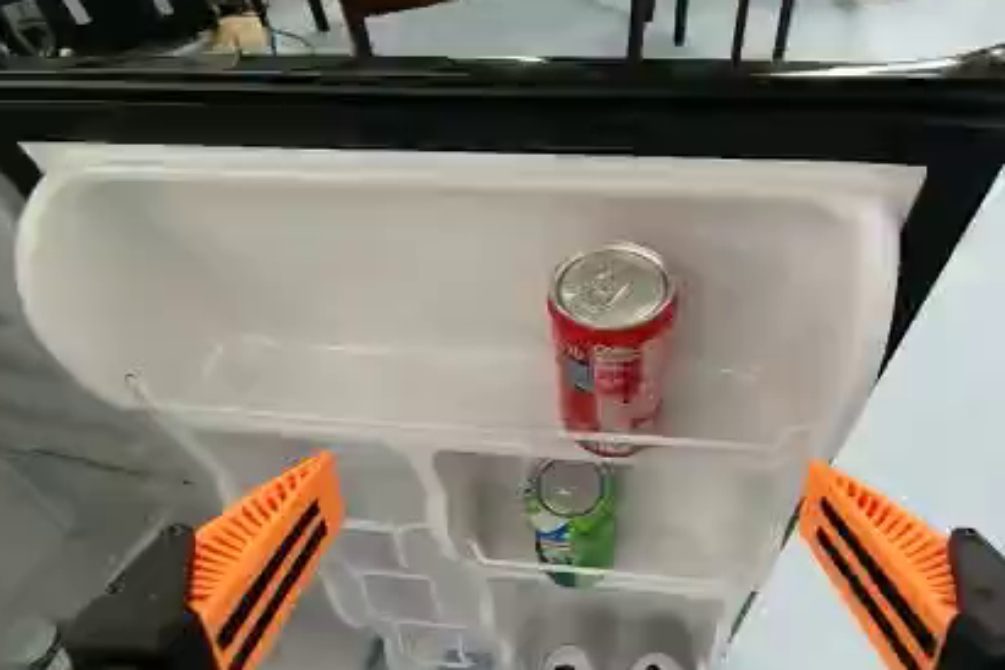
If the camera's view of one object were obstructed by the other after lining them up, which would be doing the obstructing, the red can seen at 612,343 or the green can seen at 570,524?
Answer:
the red can
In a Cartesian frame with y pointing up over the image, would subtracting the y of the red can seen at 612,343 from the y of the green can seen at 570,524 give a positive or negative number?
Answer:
negative
